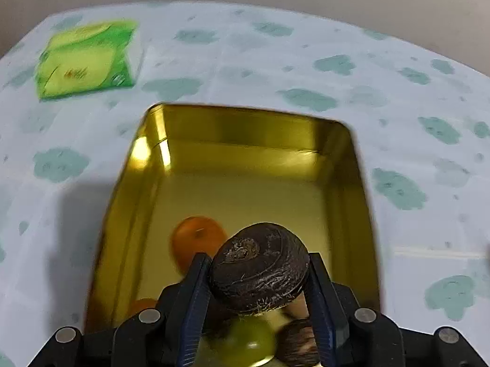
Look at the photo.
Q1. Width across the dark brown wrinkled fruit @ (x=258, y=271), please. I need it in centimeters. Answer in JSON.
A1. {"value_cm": 3.8}

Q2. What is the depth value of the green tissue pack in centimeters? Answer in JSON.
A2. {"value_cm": 25.9}

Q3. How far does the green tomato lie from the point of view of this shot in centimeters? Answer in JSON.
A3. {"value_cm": 15.2}

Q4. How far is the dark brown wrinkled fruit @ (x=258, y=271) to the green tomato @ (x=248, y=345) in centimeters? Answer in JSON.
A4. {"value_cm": 8.6}

